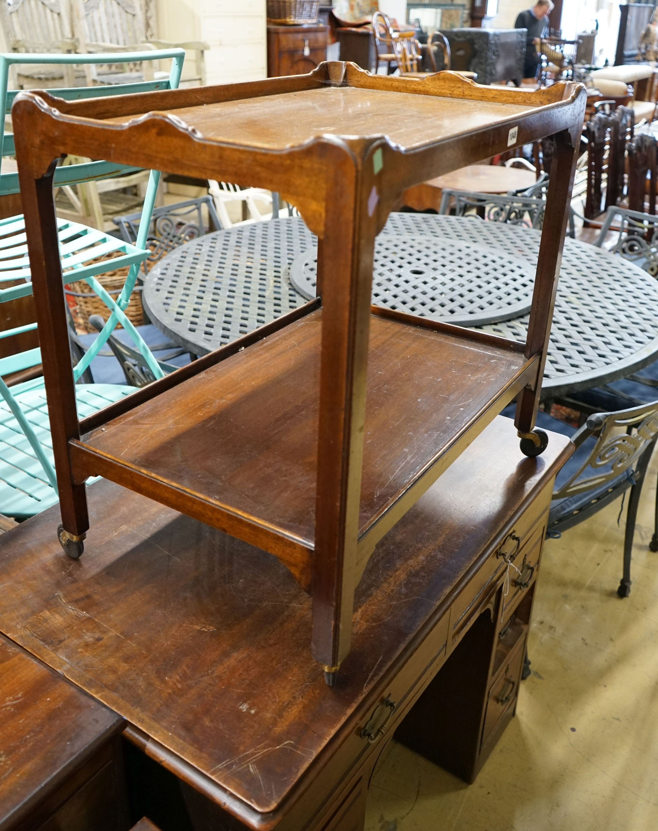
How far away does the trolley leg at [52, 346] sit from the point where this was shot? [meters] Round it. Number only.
1.7
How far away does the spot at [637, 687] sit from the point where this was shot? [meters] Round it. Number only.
2.9
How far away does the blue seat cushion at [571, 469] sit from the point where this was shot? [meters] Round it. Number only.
3.0
